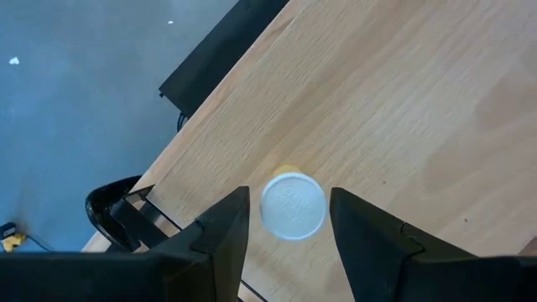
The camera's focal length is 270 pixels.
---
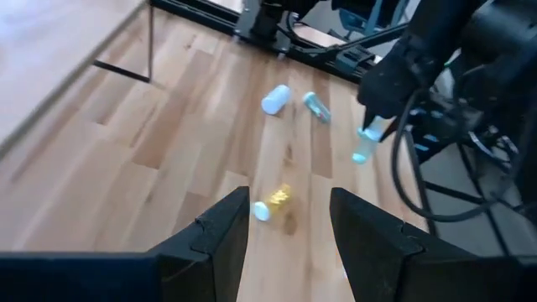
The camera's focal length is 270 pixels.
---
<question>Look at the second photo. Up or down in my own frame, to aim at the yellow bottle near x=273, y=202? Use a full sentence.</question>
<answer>For the fingers to point right at the yellow bottle near x=273, y=202, the wrist-cam view says move down.</answer>
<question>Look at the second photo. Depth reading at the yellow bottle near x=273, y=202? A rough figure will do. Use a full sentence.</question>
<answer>The depth at the yellow bottle near x=273, y=202 is 15 inches.</answer>
